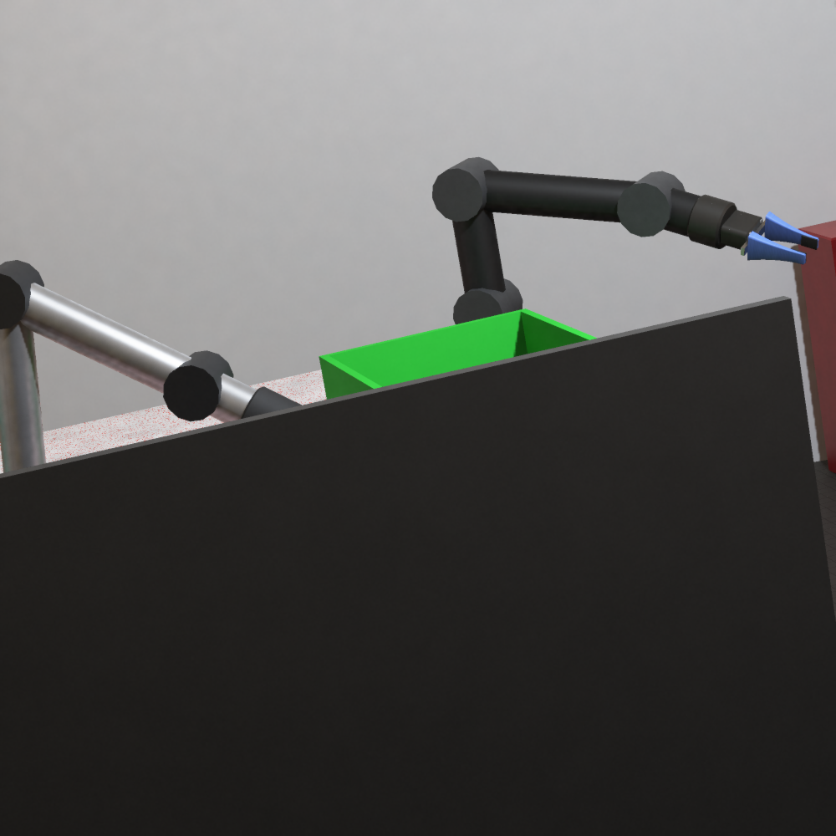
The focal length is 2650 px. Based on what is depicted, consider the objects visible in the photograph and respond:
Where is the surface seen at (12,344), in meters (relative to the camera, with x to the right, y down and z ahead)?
(-0.489, -0.088, 3.189)

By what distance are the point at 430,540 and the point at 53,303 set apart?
66.3 cm

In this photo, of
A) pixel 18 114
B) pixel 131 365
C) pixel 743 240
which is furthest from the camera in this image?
pixel 18 114

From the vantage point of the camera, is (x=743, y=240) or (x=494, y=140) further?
(x=494, y=140)

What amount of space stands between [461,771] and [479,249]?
110.8 cm

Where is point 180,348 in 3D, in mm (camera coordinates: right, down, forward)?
(-526, -155, 5874)

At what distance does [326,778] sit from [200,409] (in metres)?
0.574

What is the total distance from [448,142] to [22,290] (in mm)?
2719

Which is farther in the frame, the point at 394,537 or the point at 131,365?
the point at 131,365

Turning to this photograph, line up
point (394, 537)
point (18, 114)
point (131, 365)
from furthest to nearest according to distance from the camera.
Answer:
point (18, 114), point (131, 365), point (394, 537)

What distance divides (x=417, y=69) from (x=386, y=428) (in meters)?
3.102

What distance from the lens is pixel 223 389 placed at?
10.444 ft

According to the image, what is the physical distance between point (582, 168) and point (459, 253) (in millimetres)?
2078

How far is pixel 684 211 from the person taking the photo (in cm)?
365.0

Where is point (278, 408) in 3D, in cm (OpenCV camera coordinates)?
(-16.7, -1.2, 317.0)

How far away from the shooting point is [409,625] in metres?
2.785

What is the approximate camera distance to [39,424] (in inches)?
127.28

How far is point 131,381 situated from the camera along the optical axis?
5.889 metres

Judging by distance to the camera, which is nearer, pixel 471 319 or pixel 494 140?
pixel 471 319

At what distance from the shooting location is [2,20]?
5698 mm

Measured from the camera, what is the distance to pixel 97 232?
5.810 meters

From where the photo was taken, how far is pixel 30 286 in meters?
3.185

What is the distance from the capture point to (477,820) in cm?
284.8
